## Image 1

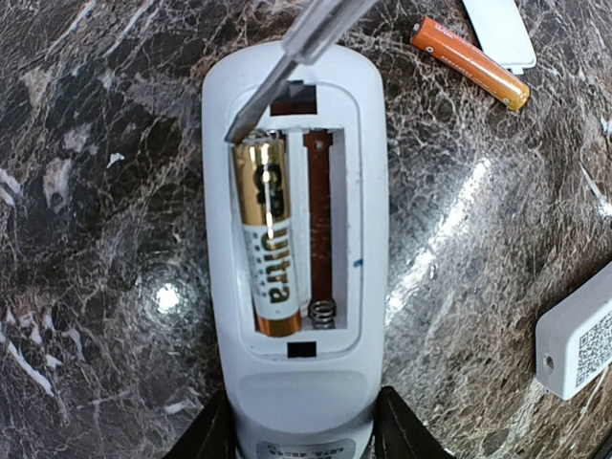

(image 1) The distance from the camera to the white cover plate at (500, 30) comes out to 8.5 cm.
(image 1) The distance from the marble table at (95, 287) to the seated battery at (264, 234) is 6.3 cm.
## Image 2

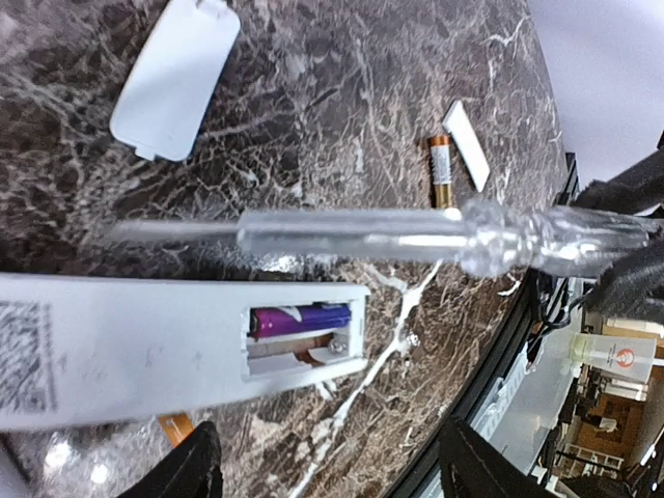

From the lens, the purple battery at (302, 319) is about 11.7 cm away.
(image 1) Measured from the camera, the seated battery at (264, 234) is 6.3 cm away.
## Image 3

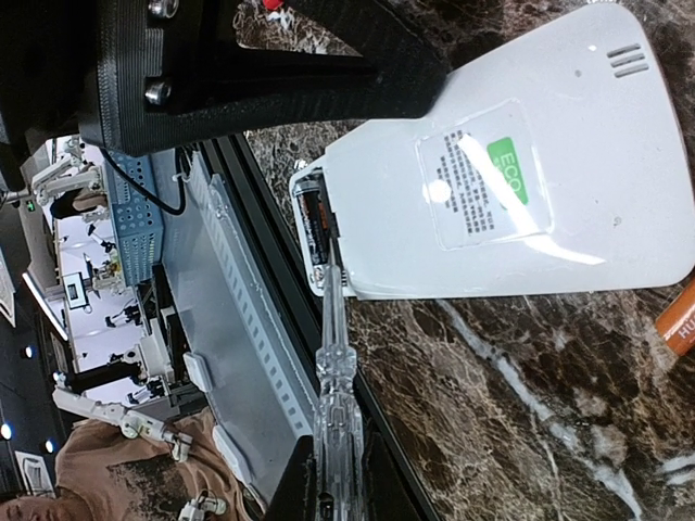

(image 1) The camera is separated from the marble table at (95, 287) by 8.7 cm.
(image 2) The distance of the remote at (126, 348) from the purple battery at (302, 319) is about 5.9 cm.
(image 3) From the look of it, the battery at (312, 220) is 13.9 cm from the camera.
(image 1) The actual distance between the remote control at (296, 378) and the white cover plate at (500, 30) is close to 12.9 cm.
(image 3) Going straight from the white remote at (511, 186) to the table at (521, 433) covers 7.8 cm.
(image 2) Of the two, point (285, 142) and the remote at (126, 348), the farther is point (285, 142).
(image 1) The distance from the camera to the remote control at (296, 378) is 7.4 cm.
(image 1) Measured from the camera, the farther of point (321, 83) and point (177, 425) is point (177, 425).
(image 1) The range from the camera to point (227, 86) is 6.6 cm.
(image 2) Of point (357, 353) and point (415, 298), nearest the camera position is point (357, 353).
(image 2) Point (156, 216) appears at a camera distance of 10.3 cm.
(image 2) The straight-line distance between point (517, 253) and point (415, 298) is 14.2 cm.
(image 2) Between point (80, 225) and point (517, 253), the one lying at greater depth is point (80, 225).
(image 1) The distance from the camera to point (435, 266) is 9.6 cm.
